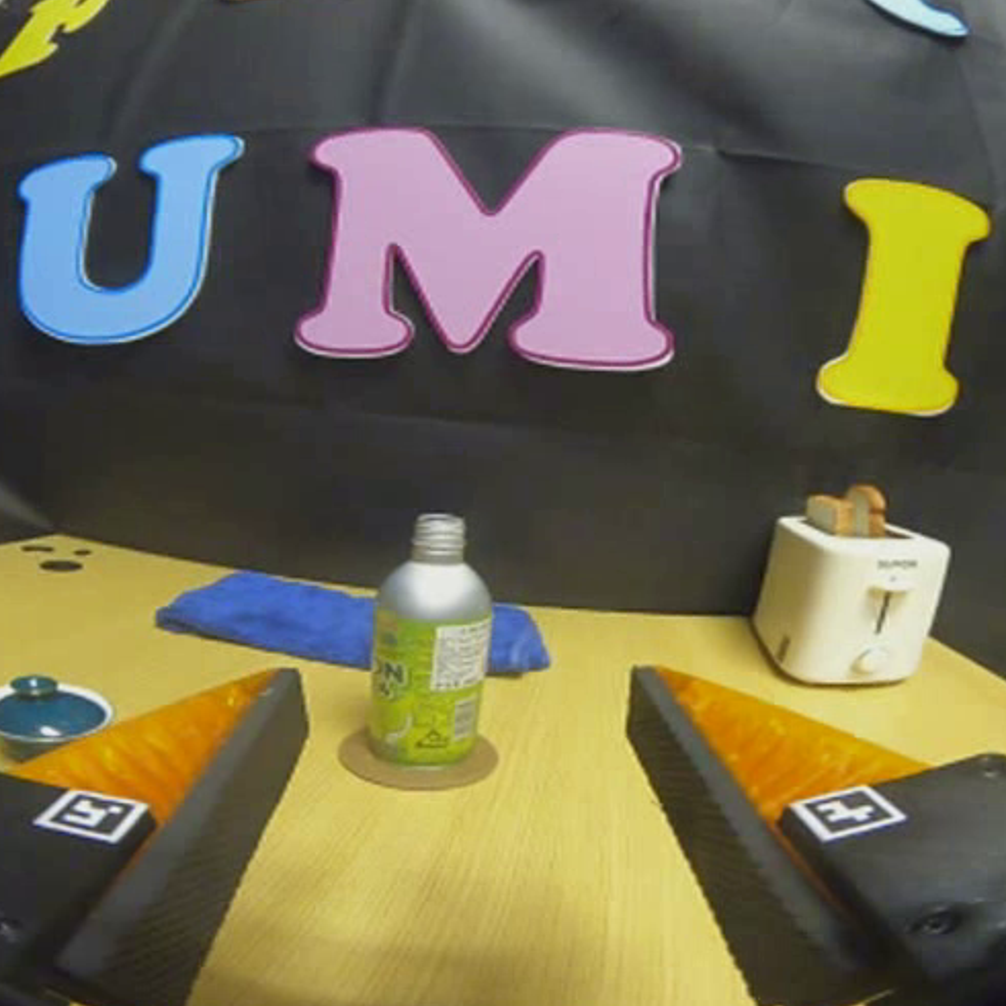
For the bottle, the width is 6.0 cm.
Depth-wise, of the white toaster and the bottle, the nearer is the bottle.
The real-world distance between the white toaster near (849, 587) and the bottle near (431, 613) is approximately 36.7 cm.
